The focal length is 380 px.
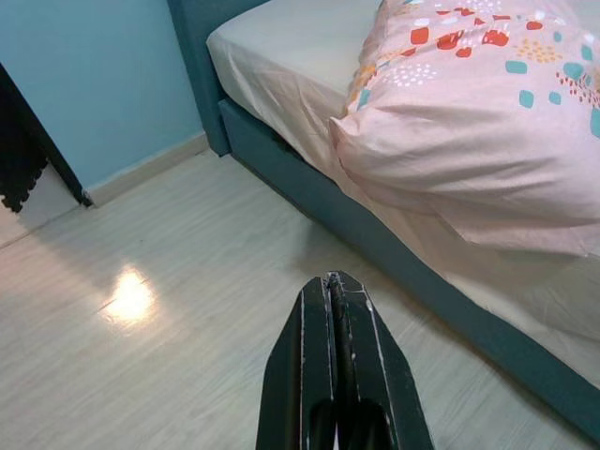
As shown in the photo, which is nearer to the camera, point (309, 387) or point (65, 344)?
point (309, 387)

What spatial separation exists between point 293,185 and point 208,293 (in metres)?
0.350

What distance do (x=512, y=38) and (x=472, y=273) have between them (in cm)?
34.8

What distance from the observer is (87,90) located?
36.78 inches

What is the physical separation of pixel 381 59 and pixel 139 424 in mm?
802

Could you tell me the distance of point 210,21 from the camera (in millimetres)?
964

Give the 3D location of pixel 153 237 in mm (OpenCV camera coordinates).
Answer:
(-413, 38, 1050)

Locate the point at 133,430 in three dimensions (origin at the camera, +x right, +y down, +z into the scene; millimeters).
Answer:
(-338, 411, 756)

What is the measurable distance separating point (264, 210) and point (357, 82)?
2.012 ft

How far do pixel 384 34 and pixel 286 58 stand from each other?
29.0cm

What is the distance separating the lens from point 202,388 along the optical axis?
0.800m

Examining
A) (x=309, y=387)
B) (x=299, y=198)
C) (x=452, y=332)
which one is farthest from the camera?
(x=299, y=198)

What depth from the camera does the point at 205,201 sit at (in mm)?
1136

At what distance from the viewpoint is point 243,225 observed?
1.071 meters

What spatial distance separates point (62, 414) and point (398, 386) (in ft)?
3.097

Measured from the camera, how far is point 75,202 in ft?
3.700

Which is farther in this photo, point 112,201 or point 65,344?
point 112,201

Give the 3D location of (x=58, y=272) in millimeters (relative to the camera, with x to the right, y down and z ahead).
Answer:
(-633, 125, 984)

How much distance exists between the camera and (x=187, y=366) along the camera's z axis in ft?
2.725

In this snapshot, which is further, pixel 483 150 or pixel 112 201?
pixel 112 201

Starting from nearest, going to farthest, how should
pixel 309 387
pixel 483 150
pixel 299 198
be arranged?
pixel 309 387
pixel 483 150
pixel 299 198

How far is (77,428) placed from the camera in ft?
2.499

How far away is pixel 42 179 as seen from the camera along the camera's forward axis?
46.91 inches
